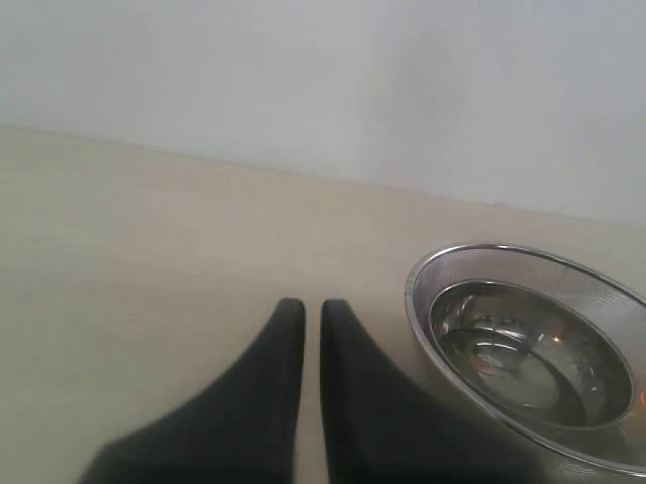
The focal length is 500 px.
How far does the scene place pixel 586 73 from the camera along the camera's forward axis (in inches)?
24.35

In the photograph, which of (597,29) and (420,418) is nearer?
(420,418)

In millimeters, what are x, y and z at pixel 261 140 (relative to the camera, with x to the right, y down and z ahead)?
(-80, -106, 671)

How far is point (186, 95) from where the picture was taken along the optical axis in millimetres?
636

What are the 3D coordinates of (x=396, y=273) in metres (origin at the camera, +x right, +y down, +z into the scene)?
(0.078, 0.057, 0.516)

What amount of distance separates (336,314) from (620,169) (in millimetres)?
723

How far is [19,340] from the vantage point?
347 millimetres

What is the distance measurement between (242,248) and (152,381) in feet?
0.61

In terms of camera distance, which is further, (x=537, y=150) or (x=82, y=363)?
(x=537, y=150)

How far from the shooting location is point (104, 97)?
637mm

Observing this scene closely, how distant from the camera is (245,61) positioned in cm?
61.2

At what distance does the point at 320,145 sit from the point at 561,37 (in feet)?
1.04

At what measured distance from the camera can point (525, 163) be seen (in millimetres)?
689

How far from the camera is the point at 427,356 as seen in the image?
290mm

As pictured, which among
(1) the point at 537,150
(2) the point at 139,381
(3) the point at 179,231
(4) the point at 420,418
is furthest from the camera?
(1) the point at 537,150

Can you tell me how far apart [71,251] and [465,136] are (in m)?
0.49

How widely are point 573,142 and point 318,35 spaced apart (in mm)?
369

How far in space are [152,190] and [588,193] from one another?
594mm

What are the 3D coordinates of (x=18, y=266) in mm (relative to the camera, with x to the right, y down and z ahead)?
(-249, 39, 414)

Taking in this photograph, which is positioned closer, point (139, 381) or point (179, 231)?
point (139, 381)

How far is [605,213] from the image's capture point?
73.6 centimetres

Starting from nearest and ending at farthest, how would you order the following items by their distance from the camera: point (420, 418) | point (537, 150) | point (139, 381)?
point (420, 418), point (139, 381), point (537, 150)

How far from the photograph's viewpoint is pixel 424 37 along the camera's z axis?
0.60 metres
